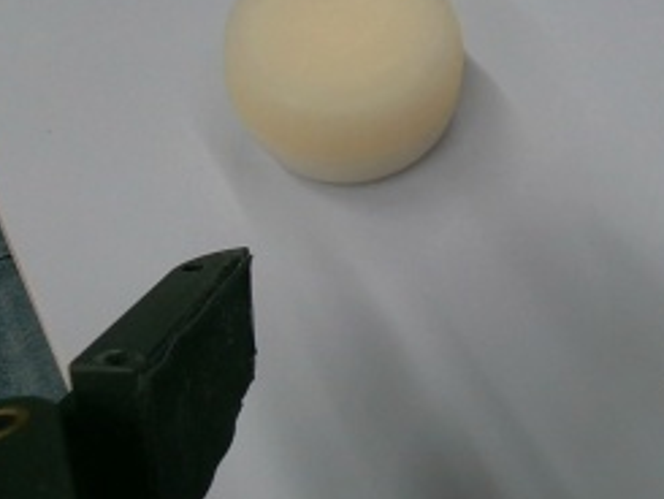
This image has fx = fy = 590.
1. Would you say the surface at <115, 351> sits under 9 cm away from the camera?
yes
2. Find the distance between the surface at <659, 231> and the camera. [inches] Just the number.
6.0
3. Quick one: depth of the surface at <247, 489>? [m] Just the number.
0.143
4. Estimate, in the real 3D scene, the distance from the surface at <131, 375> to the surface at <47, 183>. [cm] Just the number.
14.2
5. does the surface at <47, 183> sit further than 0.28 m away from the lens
no
